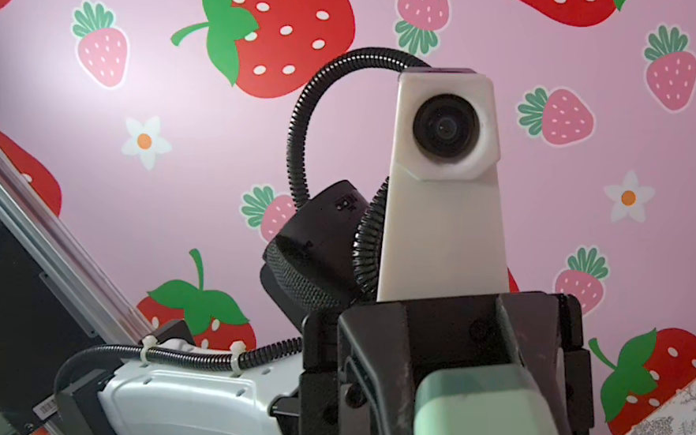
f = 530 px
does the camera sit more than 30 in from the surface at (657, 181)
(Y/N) N
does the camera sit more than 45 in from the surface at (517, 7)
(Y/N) N
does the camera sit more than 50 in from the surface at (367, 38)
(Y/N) N
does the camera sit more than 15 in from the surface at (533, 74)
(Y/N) Y
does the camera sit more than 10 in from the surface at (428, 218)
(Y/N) N
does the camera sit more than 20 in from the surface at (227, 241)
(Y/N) Y
